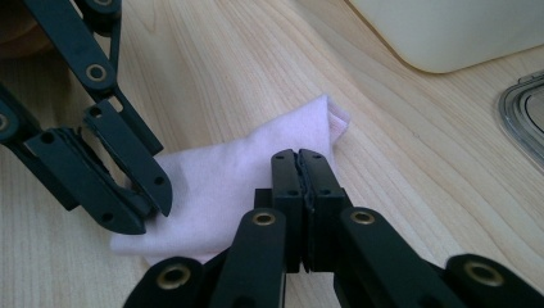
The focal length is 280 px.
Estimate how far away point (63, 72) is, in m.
0.155
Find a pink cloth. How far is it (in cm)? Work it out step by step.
Location: (218, 172)
Edge pixels: (125, 253), (329, 100)
Apparent span = sqrt((329 - 125)**2 + (253 - 100)**2) = 255 px
Actual span ~ 10.0 cm
Depth = focal length * actual span / apparent span = 280 * 10.0 / 255 = 11.0 cm
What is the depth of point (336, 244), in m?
0.065
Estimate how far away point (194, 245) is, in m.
0.094
